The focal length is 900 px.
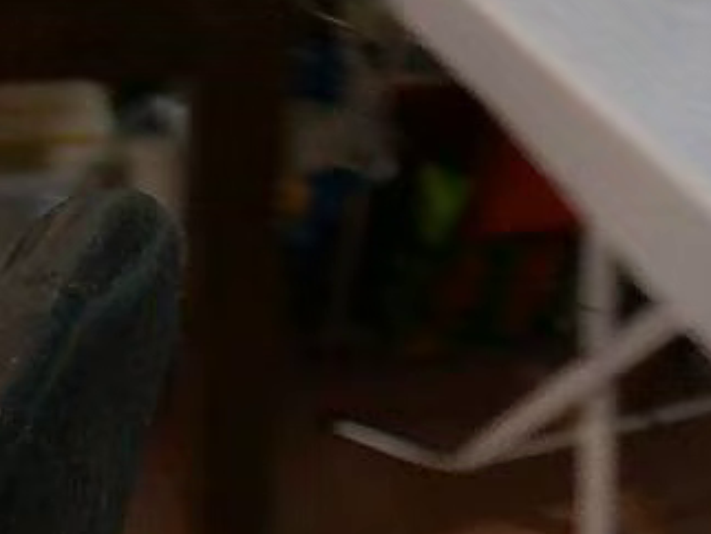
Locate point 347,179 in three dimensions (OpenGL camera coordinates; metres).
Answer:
(-0.008, 0.095, -0.965)

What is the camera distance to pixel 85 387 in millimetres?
74

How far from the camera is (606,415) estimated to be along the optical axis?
0.622 metres

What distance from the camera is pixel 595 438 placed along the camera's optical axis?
2.042ft

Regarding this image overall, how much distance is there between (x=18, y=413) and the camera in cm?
6.5

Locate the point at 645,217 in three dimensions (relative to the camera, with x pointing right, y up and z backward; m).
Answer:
(0.095, 0.016, -0.288)

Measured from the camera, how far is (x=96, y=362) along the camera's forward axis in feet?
0.249

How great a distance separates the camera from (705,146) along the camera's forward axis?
29.2 centimetres

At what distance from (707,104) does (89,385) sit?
296mm

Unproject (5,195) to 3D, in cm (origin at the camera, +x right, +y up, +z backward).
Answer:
(-37.3, 7.8, -97.9)

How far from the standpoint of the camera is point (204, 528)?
0.796m

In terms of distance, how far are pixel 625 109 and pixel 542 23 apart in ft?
0.253

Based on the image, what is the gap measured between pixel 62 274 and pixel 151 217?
0.019 meters

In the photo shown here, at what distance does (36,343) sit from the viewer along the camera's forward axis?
6.9 cm

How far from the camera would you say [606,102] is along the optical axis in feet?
1.028
